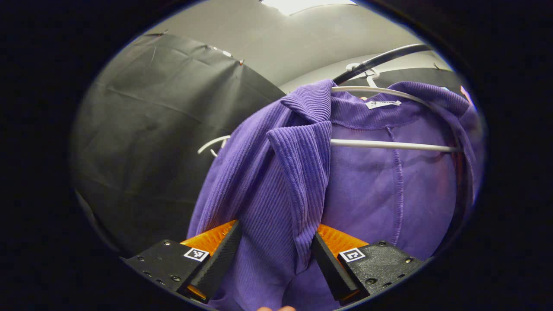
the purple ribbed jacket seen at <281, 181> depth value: 12.1 centimeters
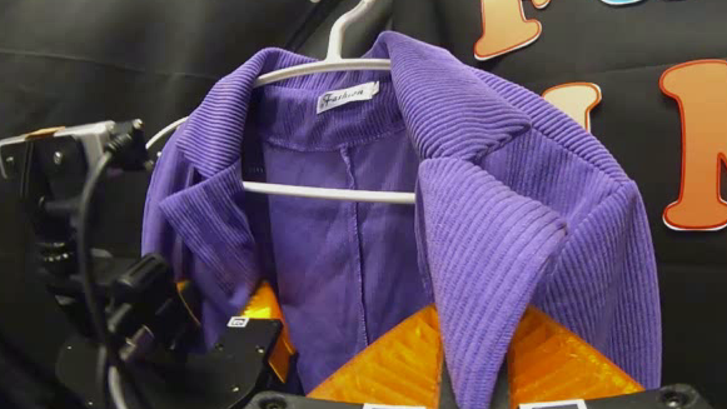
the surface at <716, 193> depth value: 46.4 centimeters
